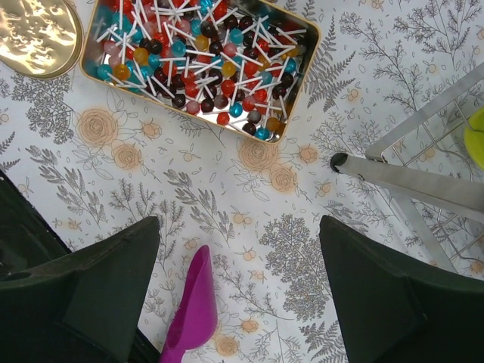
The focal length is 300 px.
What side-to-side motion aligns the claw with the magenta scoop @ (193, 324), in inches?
Roughly 1.8 inches to the left.
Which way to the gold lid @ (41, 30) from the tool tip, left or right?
The gold lid @ (41, 30)? left.
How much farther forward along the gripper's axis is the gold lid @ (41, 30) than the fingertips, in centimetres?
Estimated 20.8 centimetres.
